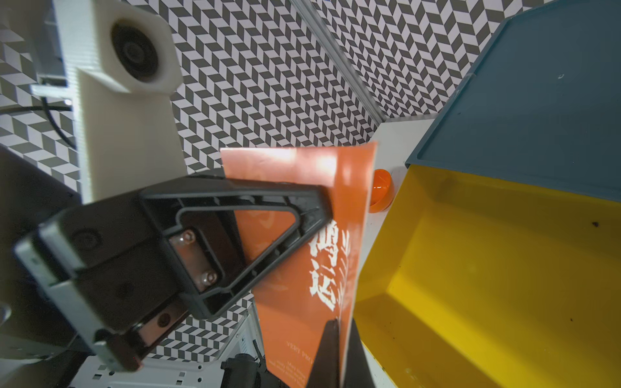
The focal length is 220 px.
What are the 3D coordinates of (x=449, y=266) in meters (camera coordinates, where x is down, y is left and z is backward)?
(0.071, -0.147, -0.248)

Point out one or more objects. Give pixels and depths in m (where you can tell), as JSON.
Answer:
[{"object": "orange dish", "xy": [381, 195]}, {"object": "drawer floor", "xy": [487, 285], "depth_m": 0.219}, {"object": "postcard", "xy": [292, 302], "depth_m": 0.119}]

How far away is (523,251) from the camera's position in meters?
0.205

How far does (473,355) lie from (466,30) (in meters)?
0.477

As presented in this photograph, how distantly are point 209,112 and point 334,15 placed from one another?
0.395 m

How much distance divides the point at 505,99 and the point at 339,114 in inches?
22.79

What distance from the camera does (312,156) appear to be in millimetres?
82

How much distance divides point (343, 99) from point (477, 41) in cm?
39.8

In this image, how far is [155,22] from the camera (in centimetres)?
11.0

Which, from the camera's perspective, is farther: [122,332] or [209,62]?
[209,62]

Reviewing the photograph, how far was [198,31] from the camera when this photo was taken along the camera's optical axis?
0.508 metres

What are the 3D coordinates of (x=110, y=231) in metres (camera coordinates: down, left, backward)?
(0.012, 0.090, -0.092)

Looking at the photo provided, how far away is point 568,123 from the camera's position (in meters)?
0.153

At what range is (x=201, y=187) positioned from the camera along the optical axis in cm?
9.8

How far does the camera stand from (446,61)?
457mm

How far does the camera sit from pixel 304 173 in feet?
0.280

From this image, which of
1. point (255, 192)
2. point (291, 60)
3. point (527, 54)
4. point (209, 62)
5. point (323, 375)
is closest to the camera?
point (323, 375)

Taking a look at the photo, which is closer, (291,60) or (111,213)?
(111,213)
